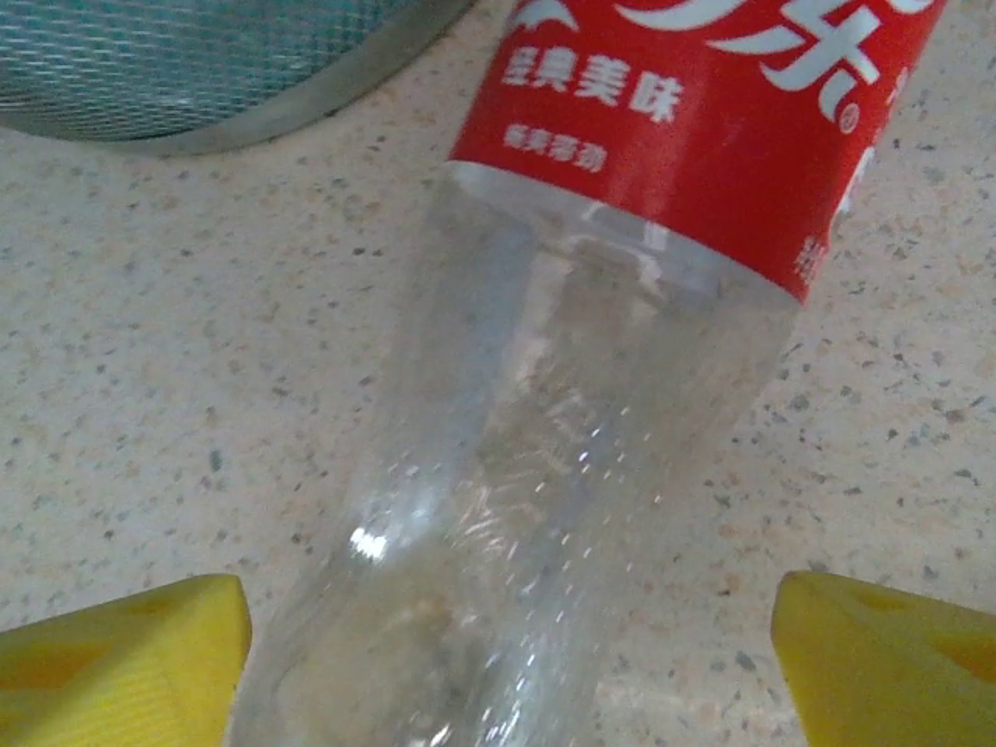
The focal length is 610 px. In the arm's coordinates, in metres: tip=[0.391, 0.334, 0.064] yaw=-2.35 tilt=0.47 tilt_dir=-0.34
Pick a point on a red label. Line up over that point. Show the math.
Red label: at (724, 120)
Going straight down, the gripper lands at: (552, 524)
Offset right in the picture ≈ 0.029 m
Offset up in the picture ≈ 0.064 m
Picture right, in the arm's axes = (cos(yaw), sin(yaw)) = (cos(-2.35), sin(-2.35)) = (-0.703, -0.711)
Picture up, in the arm's axes = (-sin(yaw), cos(yaw)) = (0.711, -0.703)
Move = offset right · picture right + offset up · picture up = 0.029 · (-0.703, -0.711) + 0.064 · (0.711, -0.703) = (0.025, -0.066) m
Goal = tip + move = (0.391, 0.334) + (0.025, -0.066) = (0.416, 0.268) m
Length of the move = √(0.025² + (-0.066)²) = 0.071 m
Already lined up (within 0.02 m)? 0.071 ≥ 0.02, so no
